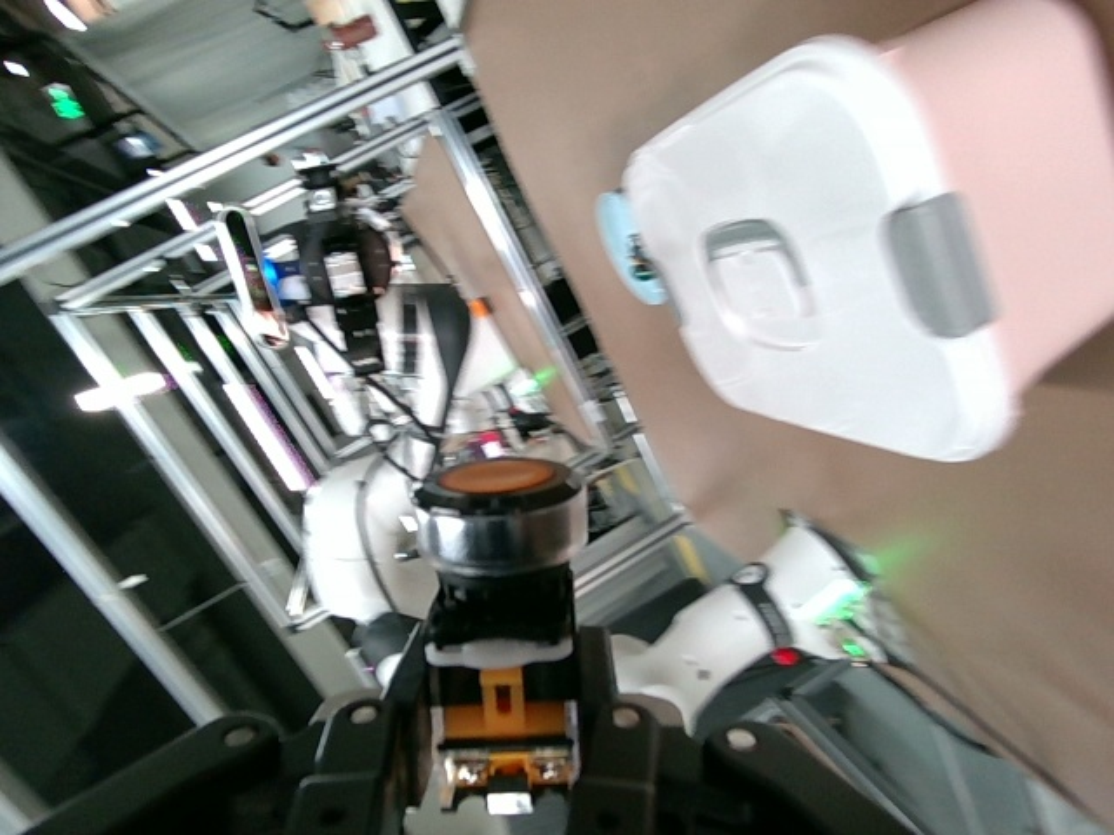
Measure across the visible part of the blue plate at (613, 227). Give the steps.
True size ≈ 18.0 cm
Opposite edges: (603, 196), (650, 303)
Size in the image = √((650 - 603)² + (303 - 196)²) = 117 px
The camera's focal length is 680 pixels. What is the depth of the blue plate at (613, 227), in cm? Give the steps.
Distance from the camera = focal length × true size / size in the image = 680 × 18.0 / 117 = 104.6 cm
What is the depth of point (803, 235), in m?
0.383
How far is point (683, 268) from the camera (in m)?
0.553
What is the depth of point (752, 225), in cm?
42.6
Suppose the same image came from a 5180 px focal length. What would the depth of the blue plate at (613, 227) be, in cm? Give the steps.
Distance from the camera = focal length × true size / size in the image = 5180 × 18.0 / 117 = 796.9 cm
